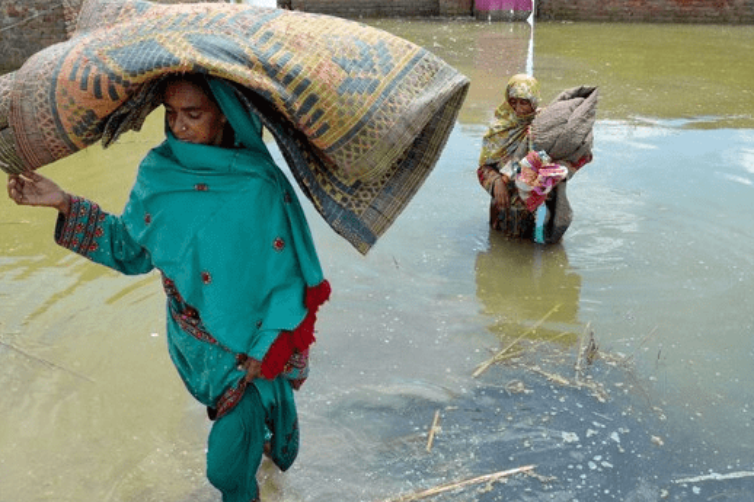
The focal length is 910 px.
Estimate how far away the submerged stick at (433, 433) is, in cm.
364.6
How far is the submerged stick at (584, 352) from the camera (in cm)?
418.0
